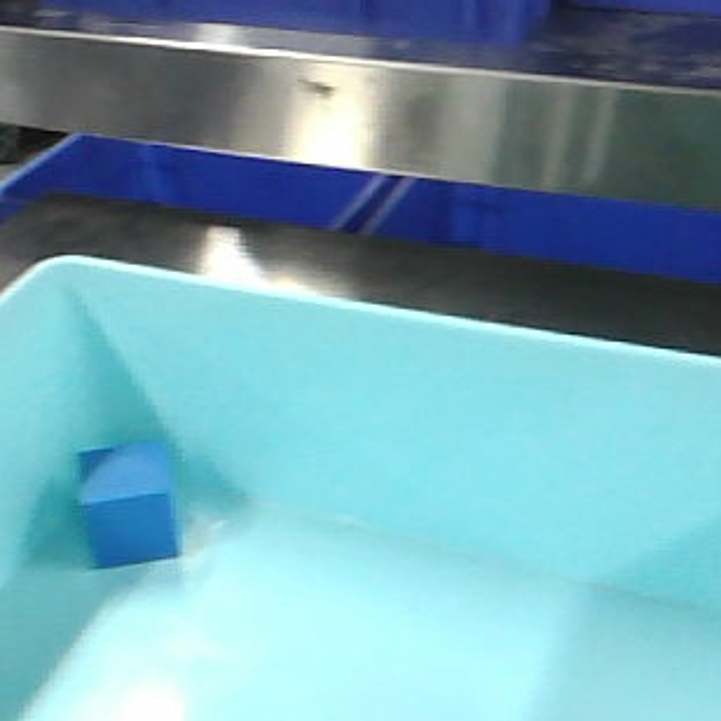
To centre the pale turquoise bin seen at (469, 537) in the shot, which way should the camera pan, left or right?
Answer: right
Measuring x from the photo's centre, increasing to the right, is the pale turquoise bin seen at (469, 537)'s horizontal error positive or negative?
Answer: positive
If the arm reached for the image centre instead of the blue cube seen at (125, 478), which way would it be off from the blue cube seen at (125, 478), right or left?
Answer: right
